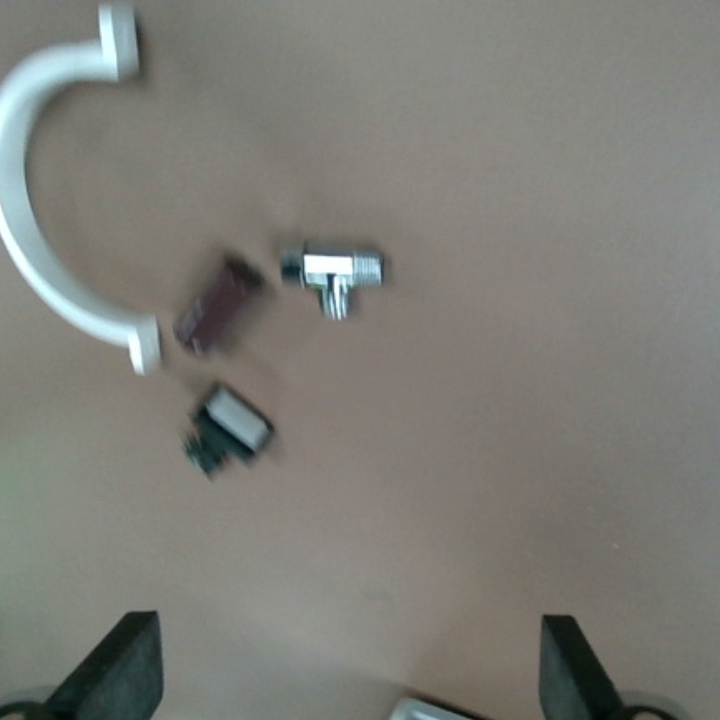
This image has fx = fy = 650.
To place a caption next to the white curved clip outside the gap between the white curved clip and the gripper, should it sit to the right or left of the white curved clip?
left
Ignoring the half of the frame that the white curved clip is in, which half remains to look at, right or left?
right
